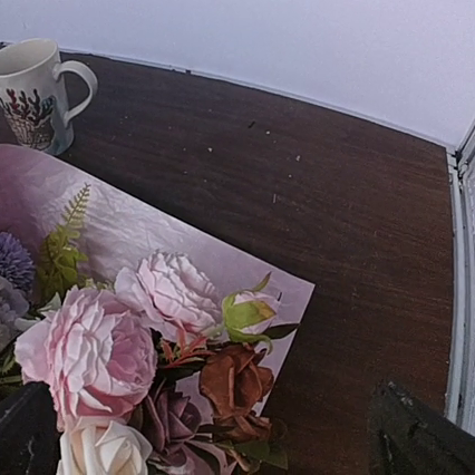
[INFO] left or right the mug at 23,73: left
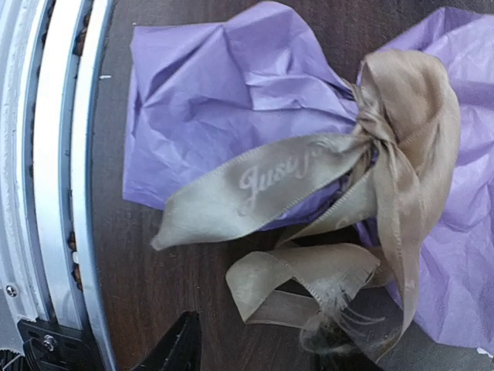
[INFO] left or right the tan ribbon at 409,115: right
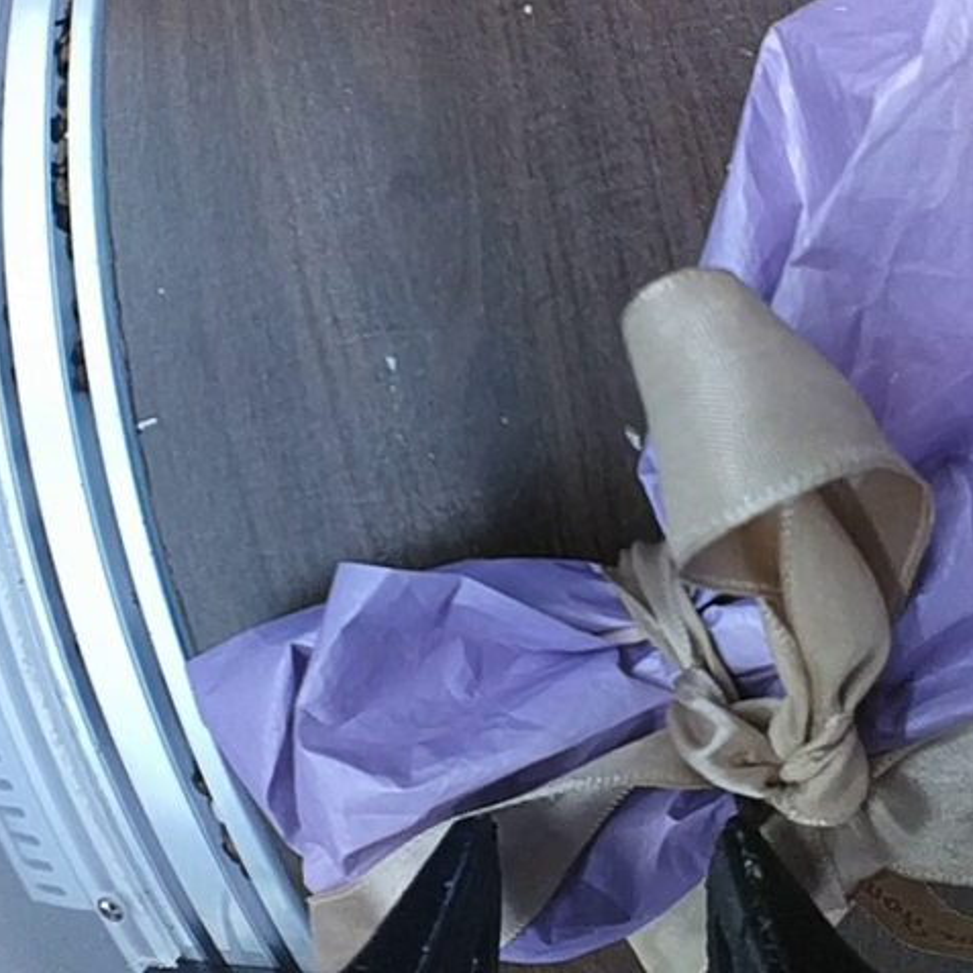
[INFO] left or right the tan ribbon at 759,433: right
